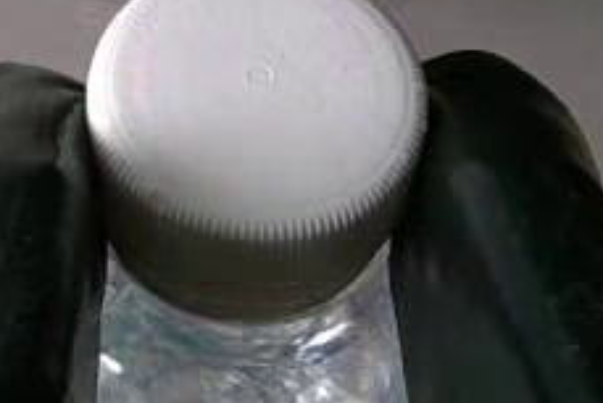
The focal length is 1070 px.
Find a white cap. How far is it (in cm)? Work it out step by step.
Position in the image: (254, 96)
Edge pixels: (102, 166), (425, 106)
Size in the image = sqrt((425 - 102)**2 + (166 - 106)**2) = 329 px
True size ~ 2.6 cm
Distance = focal length * true size / size in the image = 1070 * 2.6 / 329 = 8.5 cm
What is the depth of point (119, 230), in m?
0.084
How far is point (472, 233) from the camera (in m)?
0.071
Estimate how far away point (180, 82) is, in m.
0.085
